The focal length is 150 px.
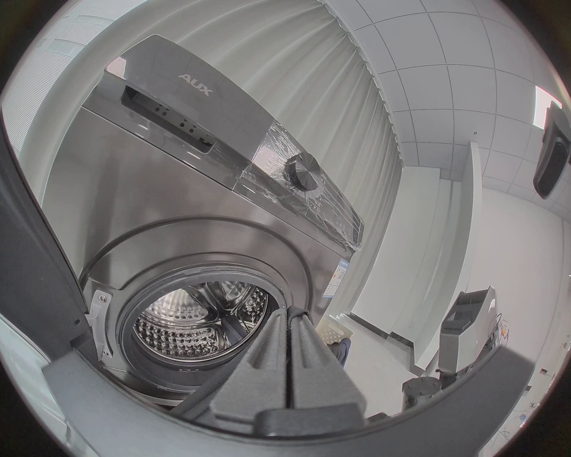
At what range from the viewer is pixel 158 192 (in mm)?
126

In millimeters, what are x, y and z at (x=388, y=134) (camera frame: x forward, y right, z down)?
(1694, 1443, -1305)

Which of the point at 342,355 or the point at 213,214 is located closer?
the point at 213,214

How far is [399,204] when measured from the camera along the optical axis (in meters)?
2.216

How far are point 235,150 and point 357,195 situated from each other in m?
1.429

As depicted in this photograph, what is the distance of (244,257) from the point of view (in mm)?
218

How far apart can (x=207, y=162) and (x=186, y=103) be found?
66mm

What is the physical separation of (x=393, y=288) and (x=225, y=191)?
8.282 feet

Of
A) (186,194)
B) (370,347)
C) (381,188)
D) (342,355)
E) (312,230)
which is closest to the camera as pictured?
(186,194)

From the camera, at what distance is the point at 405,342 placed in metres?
1.488

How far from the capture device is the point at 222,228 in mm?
186

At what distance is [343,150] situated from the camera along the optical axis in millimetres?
1073

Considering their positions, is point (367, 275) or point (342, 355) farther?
point (367, 275)

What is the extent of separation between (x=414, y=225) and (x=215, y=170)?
9.117 feet

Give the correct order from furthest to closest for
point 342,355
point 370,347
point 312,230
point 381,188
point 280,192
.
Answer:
1. point 381,188
2. point 370,347
3. point 342,355
4. point 312,230
5. point 280,192

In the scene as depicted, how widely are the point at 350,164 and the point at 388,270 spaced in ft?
5.716

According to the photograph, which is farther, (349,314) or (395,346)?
(349,314)

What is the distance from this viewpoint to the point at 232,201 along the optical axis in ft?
0.579

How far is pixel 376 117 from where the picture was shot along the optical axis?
136.6cm

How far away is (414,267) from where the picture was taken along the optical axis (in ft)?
5.874

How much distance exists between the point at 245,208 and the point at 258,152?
0.070 m

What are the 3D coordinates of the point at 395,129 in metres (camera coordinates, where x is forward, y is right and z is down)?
(1.787, 1.687, -1.496)

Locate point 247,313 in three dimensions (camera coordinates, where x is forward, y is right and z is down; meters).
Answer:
(0.540, -0.144, 0.329)
